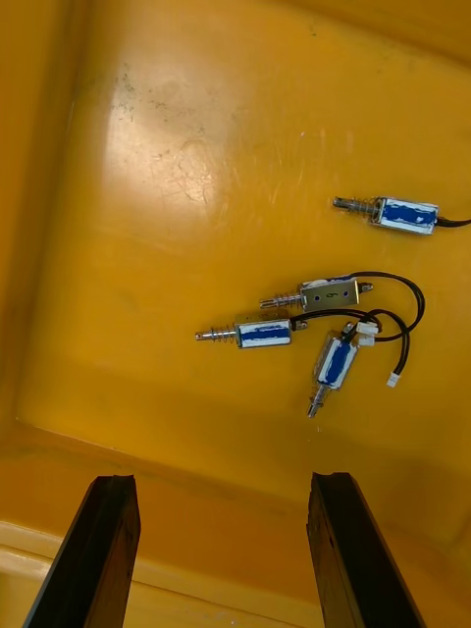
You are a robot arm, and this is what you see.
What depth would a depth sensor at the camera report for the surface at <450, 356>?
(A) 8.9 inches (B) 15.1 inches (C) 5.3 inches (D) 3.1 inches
A
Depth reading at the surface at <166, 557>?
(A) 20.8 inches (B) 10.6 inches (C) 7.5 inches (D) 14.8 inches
C
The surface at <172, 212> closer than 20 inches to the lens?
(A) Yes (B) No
A
